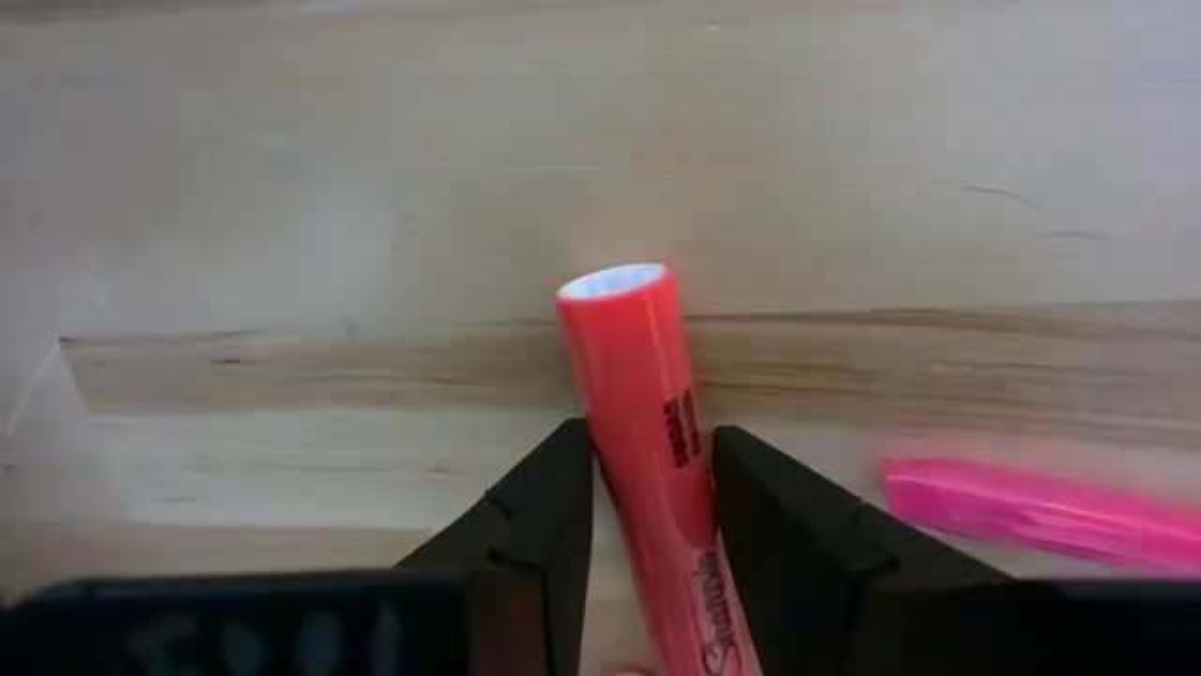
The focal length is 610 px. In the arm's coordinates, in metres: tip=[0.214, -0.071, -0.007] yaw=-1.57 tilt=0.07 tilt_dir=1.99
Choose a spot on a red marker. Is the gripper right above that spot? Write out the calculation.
Red marker: at (638, 402)
Spot straight below the gripper: (662, 449)
Offset right in the picture ≈ -0.004 m
Offset up in the picture ≈ 0.016 m
Picture right, in the arm's axes = (cos(yaw), sin(yaw)) = (cos(-1.57), sin(-1.57)) = (0.001, -1.000)
Picture up, in the arm's axes = (-sin(yaw), cos(yaw)) = (1.000, 0.001)
Move = offset right × picture right + offset up × picture up = -0.004 × (0.001, -1.000) + 0.016 × (1.000, 0.001) = (0.016, 0.004) m
New position = tip + move = (0.214, -0.071) + (0.016, 0.004) = (0.230, -0.067) m
Distance to move = √(0.016² + 0.004²) = 0.016 m
Lined up (within 0.02 m)? 0.016 < 0.02, so yes
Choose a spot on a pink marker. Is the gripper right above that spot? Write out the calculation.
Pink marker: at (1051, 511)
Spot straight below the gripper: (662, 449)
Offset right in the picture ≈ 0.061 m
Offset up in the picture ≈ -0.002 m
Picture right, in the arm's axes = (cos(yaw), sin(yaw)) = (cos(-1.57), sin(-1.57)) = (0.001, -1.000)
Picture up, in the arm's axes = (-sin(yaw), cos(yaw)) = (1.000, 0.001)
Move = offset right × picture right + offset up × picture up = 0.061 × (0.001, -1.000) + (-0.002) × (1.000, 0.001) = (-0.002, -0.061) m
New position = tip + move = (0.214, -0.071) + (-0.002, -0.061) = (0.212, -0.132) m
Distance to move = √((-0.002)² + (-0.061)²) = 0.061 m
Lined up (within 0.02 m)? 0.061 ≥ 0.02, so no
